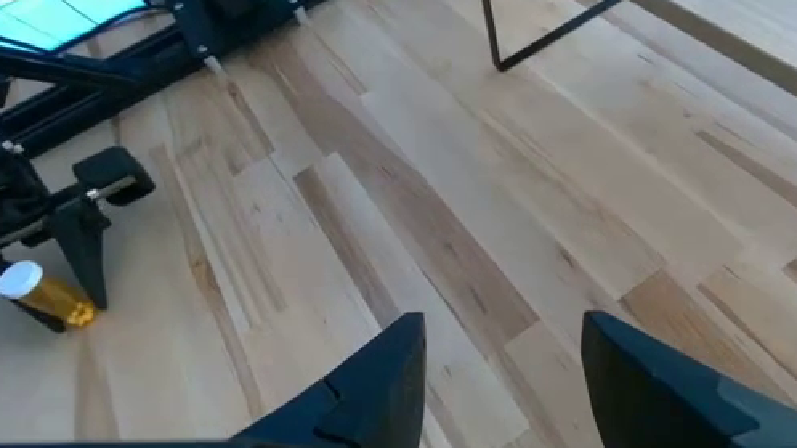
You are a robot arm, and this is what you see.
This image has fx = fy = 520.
Q: Does the yellow bottle sit on the left-hand side of the gripper in this picture?
A: Yes.
Q: Give the depth of the yellow bottle relative to the camera. I need it in centimetres.
A: Roughly 34.9 cm.
